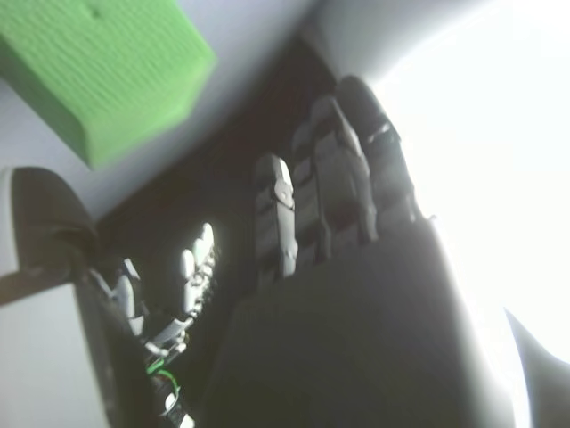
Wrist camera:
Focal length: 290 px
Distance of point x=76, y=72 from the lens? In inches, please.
Estimated at 3.9 in.
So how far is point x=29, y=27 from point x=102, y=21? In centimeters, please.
Approximately 2.3 cm.
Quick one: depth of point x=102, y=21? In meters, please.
It's 0.107 m away.
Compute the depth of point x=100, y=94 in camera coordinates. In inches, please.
About 4.1 in from the camera.
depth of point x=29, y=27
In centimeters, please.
It's roughly 9.3 cm from the lens.
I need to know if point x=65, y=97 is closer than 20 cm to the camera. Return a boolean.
True
